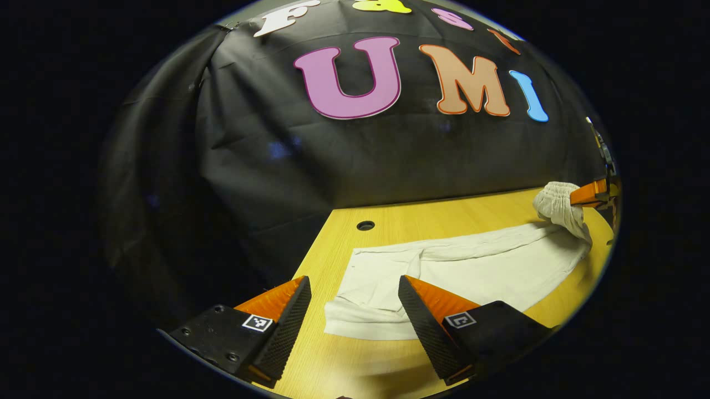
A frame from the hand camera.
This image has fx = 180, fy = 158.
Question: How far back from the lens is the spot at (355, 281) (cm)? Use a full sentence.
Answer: Looking through the camera, the spot at (355, 281) is about 30.1 cm away.

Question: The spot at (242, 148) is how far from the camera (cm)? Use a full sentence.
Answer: The camera sees the spot at (242, 148) at a depth of 45.3 cm.

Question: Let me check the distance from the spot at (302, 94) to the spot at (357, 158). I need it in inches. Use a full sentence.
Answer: Taking depth into account, the spot at (302, 94) and the spot at (357, 158) are 10.7 in apart.

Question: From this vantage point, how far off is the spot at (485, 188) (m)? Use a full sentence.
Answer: The distance from the camera to the spot at (485, 188) is 0.522 m.

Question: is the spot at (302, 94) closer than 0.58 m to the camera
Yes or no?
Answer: yes

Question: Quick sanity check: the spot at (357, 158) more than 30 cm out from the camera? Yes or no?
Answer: yes

